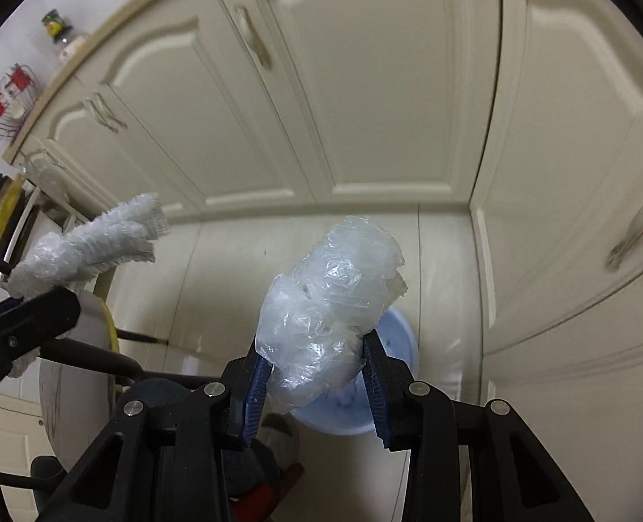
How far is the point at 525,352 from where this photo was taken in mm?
354

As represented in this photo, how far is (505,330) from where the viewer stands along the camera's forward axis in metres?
0.455

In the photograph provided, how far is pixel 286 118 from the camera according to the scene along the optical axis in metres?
0.502

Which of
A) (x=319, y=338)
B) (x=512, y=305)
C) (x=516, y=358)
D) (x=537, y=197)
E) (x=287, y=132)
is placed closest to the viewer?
(x=319, y=338)

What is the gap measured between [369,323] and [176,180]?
795mm

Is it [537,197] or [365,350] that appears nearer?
[365,350]

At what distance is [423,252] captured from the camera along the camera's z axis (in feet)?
2.370

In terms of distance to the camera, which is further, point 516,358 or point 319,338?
point 516,358

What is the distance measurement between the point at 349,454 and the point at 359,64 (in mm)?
814

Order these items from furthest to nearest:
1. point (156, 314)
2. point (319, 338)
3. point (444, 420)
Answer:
1. point (156, 314)
2. point (319, 338)
3. point (444, 420)

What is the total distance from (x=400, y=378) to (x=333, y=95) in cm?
49.1

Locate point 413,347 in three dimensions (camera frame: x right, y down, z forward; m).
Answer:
(0.162, 0.150, 0.449)

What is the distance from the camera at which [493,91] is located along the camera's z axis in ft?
1.158

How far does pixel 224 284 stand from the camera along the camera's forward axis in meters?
0.822

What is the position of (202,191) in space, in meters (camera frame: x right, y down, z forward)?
(-0.359, -0.211, 0.765)

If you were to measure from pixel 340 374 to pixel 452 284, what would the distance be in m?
0.653

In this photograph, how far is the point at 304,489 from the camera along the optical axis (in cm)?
52.7

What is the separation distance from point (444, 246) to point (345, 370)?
695mm

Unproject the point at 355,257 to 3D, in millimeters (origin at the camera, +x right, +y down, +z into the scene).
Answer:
(14, -2, 113)

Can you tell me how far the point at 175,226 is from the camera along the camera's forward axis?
991 mm

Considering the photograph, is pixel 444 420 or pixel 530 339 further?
pixel 530 339

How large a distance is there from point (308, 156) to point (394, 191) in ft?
0.767

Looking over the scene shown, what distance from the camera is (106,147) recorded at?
1.835ft
